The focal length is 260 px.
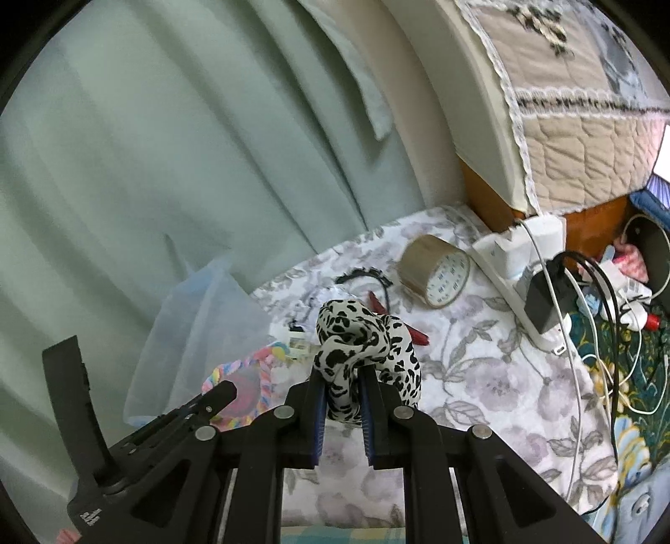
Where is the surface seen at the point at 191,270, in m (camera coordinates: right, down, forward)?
(-0.361, -0.058, 0.556)

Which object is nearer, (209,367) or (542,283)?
(542,283)

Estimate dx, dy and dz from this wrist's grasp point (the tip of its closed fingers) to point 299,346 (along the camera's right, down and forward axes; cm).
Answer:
(-6.2, 4.5, 26.6)

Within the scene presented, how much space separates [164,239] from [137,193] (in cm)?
12.9

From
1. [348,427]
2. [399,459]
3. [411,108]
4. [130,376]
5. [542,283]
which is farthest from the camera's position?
[130,376]

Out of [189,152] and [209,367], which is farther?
[189,152]

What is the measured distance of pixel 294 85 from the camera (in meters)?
0.28

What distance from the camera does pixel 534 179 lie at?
8.60 inches

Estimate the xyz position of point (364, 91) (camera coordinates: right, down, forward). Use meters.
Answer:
(0.033, -0.264, 0.255)

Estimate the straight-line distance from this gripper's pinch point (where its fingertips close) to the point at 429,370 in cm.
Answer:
20.0

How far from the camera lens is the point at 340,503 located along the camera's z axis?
227mm

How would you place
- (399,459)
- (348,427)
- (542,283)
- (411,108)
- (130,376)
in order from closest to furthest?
(399,459) < (542,283) < (348,427) < (411,108) < (130,376)

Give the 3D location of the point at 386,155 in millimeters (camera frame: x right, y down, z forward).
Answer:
(82, -240, 393)

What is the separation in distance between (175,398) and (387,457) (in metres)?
0.28

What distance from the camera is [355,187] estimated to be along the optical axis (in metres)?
0.42

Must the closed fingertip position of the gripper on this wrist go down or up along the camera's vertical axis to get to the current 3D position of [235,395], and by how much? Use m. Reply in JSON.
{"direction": "down", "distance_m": 0.052}

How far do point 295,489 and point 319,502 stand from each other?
0.04 meters

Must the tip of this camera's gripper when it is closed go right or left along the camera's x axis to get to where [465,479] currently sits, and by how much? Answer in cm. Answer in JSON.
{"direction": "right", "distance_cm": 3.5}

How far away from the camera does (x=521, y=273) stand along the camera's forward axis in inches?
10.47

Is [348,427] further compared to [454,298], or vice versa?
[454,298]

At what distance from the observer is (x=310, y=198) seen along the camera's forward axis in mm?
429

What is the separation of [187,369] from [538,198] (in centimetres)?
48.1

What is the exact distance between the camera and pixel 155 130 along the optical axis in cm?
28.5

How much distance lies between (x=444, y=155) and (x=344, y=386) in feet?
1.45

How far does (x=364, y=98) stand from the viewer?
262 millimetres

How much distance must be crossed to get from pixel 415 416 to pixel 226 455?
60mm

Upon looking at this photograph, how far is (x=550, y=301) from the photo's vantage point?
17.4 centimetres
